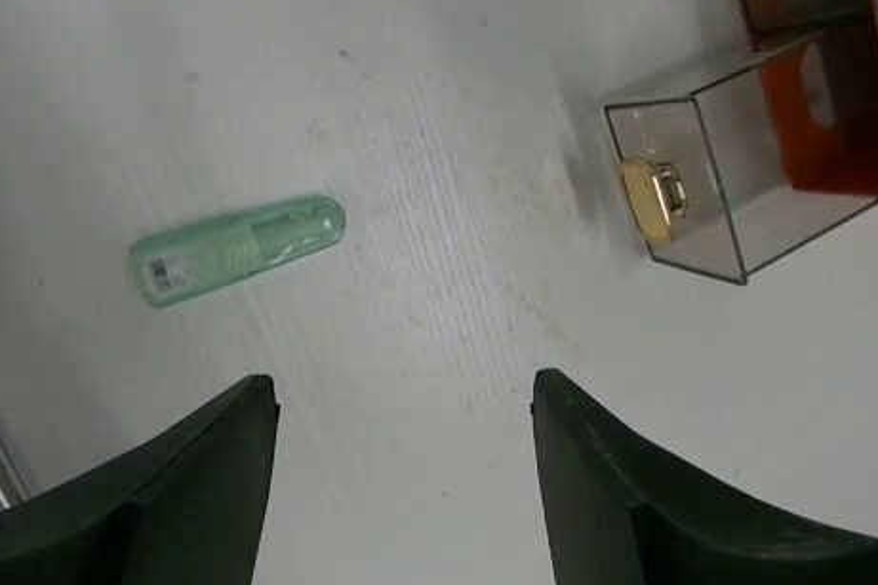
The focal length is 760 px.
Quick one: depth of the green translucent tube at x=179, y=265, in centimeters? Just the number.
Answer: 29.6
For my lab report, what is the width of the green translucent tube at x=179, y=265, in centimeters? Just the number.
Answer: 2.5
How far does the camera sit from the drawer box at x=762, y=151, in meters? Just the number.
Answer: 0.373
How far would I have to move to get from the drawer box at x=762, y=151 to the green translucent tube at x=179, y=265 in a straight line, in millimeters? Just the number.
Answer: 282
